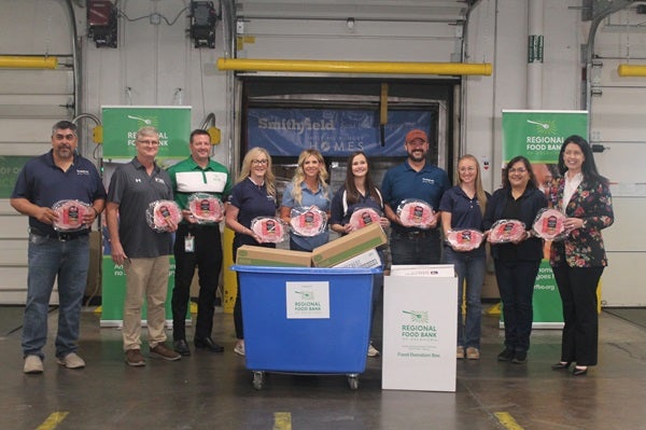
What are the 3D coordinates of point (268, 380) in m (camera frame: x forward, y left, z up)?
(4.64, 0.36, -1.11)

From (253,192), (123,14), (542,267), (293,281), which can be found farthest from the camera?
(123,14)

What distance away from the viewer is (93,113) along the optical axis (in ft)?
26.0

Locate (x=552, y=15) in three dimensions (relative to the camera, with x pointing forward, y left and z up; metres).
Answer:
(8.05, -2.67, 2.31)

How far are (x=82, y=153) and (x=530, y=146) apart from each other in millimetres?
4862

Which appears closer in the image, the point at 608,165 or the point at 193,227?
the point at 193,227

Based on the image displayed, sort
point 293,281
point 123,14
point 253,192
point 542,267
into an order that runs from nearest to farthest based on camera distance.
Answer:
point 293,281 < point 253,192 < point 542,267 < point 123,14

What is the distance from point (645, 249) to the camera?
26.6 feet

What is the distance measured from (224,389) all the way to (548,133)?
3.97 metres

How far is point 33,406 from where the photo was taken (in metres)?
4.04

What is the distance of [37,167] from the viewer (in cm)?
466

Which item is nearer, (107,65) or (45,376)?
(45,376)

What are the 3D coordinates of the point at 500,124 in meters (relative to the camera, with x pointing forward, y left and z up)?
(8.10, -2.07, 1.05)

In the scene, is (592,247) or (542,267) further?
(542,267)

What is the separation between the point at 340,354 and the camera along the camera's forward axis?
4301 millimetres

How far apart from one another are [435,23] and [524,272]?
3.91m

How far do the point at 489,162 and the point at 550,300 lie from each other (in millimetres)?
2047

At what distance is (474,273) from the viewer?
5129 millimetres

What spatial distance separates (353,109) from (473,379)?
4.36 metres

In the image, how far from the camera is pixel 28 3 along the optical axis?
785 cm

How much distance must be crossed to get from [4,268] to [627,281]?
7.15 metres

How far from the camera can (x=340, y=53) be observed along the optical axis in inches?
312

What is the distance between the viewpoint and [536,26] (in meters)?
7.91
